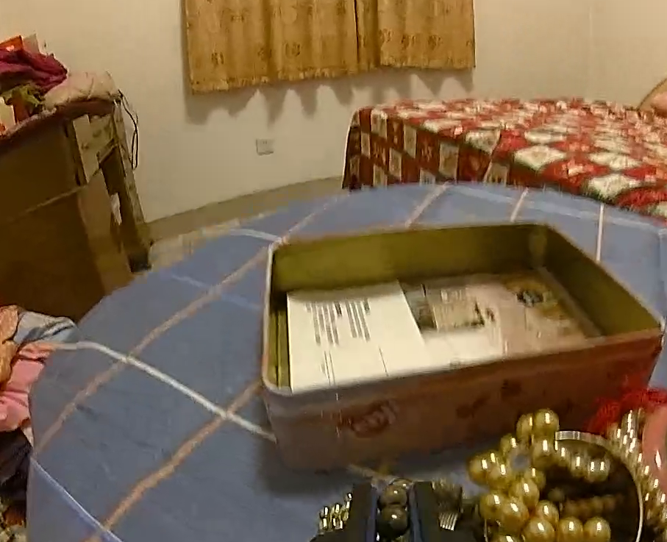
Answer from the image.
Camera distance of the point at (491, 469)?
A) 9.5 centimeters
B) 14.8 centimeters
B
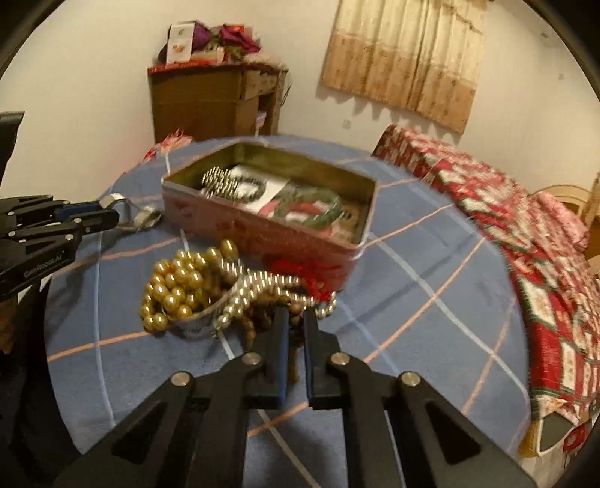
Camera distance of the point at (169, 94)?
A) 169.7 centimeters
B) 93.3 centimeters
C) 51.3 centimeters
B
